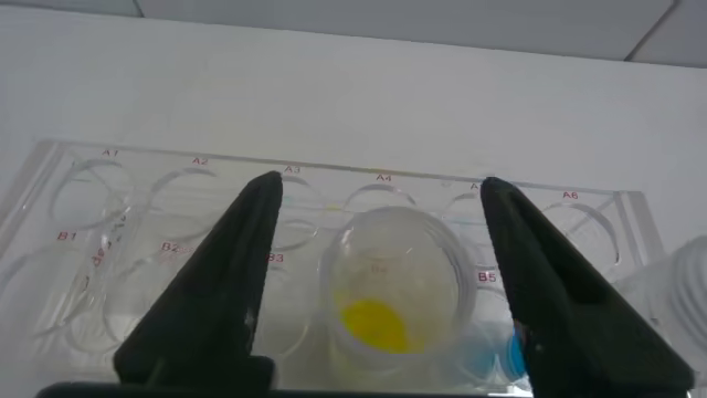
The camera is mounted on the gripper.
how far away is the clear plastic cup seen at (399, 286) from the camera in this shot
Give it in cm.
Estimated at 13.2 centimetres.
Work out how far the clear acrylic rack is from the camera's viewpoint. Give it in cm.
It's roughly 17.9 centimetres from the lens.
